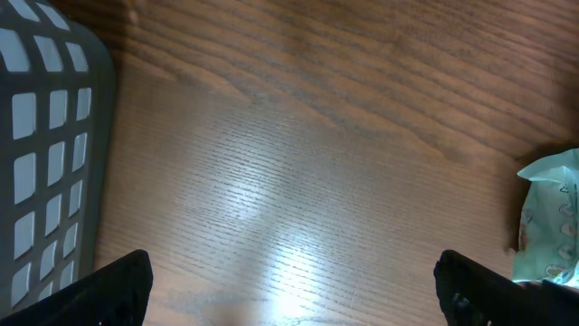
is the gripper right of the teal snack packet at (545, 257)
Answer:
nope
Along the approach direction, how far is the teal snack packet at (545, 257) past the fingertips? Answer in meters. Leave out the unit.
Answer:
0.097
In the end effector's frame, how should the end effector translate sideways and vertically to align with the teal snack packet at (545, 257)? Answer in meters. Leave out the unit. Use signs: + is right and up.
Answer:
(0.194, -0.089)
